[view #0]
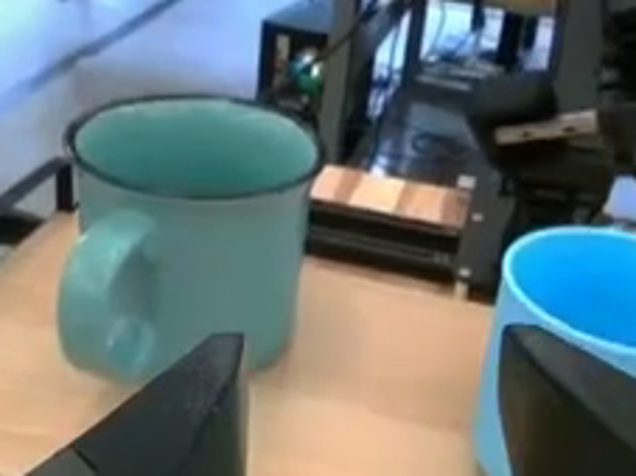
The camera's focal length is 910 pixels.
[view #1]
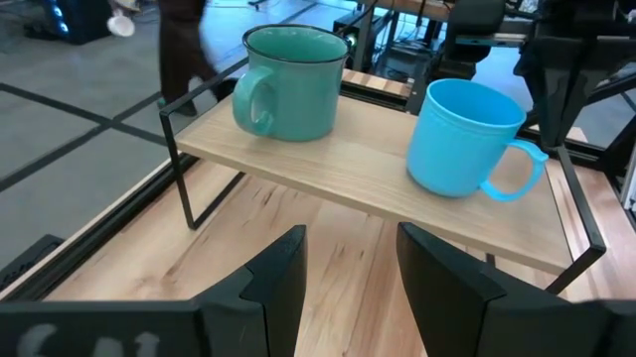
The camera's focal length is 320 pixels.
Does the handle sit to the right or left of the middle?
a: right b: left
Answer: a
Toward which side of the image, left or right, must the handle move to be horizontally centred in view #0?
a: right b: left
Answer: a
